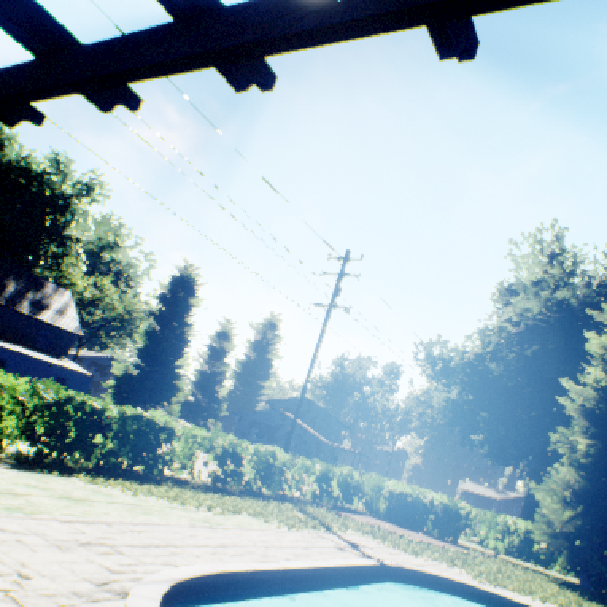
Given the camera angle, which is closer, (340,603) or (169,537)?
(169,537)

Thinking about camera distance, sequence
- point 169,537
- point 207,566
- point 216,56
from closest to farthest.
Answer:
point 216,56 → point 207,566 → point 169,537

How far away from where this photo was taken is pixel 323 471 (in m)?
22.6

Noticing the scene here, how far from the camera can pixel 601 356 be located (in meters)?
19.5

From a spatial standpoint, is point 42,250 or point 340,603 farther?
point 42,250

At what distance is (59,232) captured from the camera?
62205mm

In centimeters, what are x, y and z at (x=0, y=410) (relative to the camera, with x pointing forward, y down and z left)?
(1225, 251, 663)

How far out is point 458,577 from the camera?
11.9 meters

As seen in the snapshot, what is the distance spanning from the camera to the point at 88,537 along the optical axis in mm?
7176

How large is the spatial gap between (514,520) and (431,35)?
23.6 meters

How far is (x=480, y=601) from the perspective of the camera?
436 inches

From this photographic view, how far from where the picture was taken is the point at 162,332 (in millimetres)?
47012

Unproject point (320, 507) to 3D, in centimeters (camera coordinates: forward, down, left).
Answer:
(1991, 835, -74)

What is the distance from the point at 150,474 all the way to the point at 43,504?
7666 mm

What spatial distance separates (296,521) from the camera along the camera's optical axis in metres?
13.9

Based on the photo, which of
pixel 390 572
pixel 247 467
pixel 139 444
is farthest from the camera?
pixel 247 467

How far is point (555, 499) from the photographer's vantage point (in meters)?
17.3

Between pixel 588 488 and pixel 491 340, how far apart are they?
17140mm

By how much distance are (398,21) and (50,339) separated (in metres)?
54.8

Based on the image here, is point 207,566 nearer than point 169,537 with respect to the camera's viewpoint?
Yes

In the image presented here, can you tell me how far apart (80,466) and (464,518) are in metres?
16.8

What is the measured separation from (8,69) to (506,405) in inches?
1344

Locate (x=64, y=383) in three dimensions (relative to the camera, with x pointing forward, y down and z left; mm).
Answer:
(46909, 7348, 20231)
